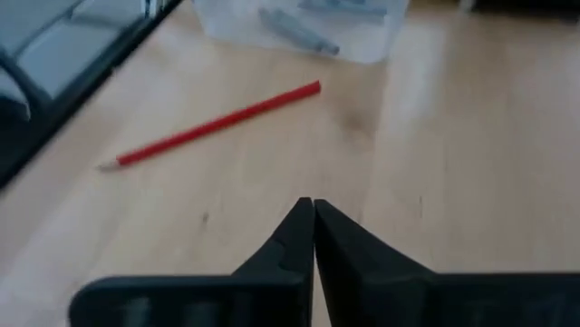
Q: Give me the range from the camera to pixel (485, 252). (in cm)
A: 16.0 cm
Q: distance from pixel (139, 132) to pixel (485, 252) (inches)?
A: 9.7 in
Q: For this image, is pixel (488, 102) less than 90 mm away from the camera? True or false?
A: false
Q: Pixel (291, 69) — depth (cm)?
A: 25.7 cm
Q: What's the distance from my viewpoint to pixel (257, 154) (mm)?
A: 207 mm
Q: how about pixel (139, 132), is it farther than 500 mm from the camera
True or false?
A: false
